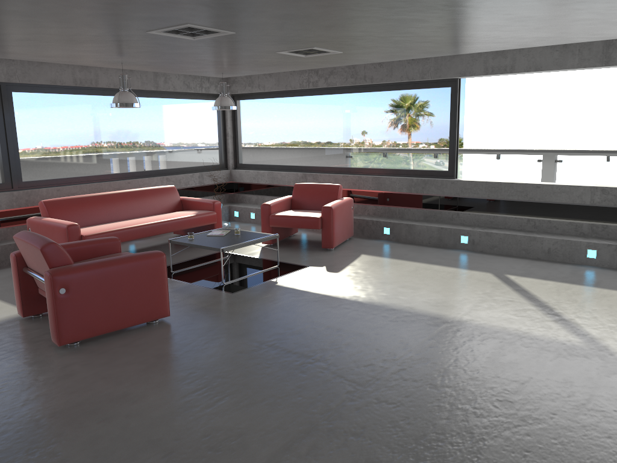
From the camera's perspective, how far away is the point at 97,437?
3.16m

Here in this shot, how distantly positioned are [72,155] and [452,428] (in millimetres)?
7247

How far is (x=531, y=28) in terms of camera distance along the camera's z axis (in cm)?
492

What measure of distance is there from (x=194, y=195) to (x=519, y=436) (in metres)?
8.08

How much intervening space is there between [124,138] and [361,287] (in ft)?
17.2

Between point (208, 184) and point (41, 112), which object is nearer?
point (41, 112)

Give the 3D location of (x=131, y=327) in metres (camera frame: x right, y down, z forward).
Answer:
(-1.63, 0.88, 4.93)

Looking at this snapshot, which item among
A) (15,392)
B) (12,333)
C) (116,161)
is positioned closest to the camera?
(15,392)

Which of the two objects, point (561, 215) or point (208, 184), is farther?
point (208, 184)

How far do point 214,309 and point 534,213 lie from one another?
4.72 metres

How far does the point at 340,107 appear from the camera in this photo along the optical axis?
9.29m

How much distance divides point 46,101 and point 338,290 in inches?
210

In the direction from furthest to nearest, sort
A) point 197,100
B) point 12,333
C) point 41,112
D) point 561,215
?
point 197,100 → point 41,112 → point 561,215 → point 12,333

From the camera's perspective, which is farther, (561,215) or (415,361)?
(561,215)

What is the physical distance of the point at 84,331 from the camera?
4.51m

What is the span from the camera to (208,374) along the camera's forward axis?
13.0 ft

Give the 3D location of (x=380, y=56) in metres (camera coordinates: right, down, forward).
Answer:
(0.90, -2.20, 6.71)

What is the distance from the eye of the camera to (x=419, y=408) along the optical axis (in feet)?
11.2

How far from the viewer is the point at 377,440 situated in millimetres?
3076

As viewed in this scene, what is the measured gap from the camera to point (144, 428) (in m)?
3.24

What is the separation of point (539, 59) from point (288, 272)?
437 cm

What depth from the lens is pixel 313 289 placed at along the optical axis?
5.96 m

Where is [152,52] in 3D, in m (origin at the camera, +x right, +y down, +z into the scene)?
(-1.75, -2.02, 6.01)
